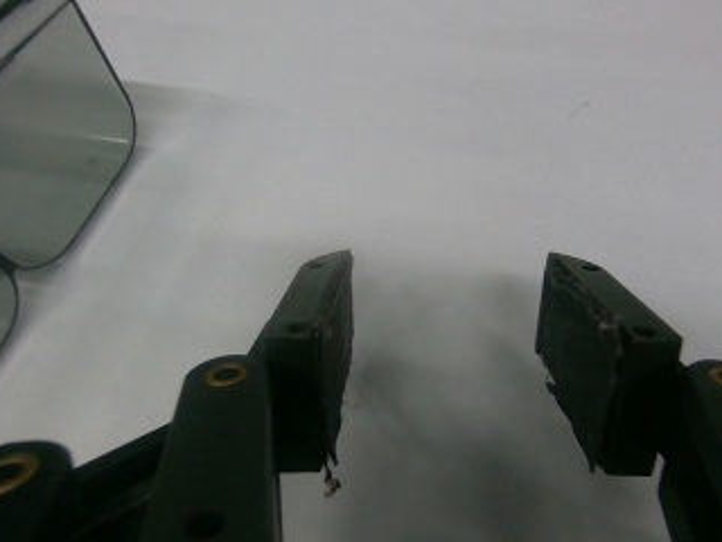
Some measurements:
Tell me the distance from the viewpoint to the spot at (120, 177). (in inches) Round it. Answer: Looks like 6 in.
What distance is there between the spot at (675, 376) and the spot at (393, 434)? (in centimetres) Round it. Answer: About 6 cm.
